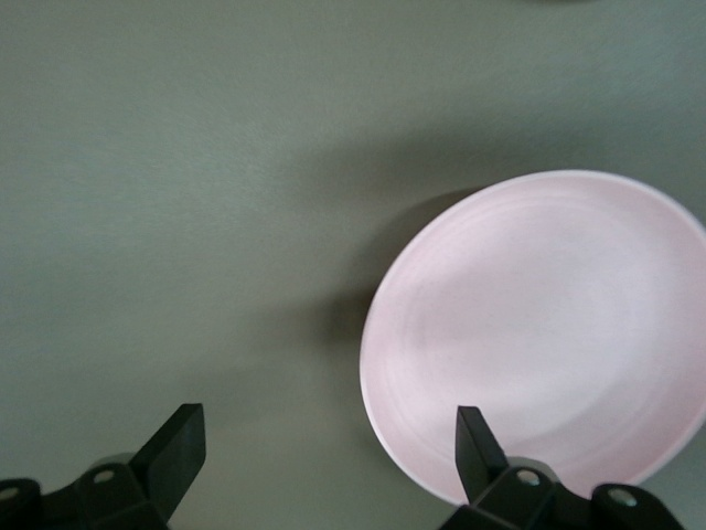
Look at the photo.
Question: How far does the pink plate at pixel (545, 306) sit to either side of the jaws? Tell me briefly.
Answer: Approximately 12.0 centimeters right.

Question: Where is the pink plate at pixel (545, 306) vertically relative to where my hand is pointing, in the wrist camera image? Tell me briefly.
Answer: Roughly 3.4 centimeters up.

Question: Report the distance the pink plate at pixel (545, 306) lies ahead of the fingertips along the gripper's heading. Tell me briefly.
Answer: 8.6 centimeters.

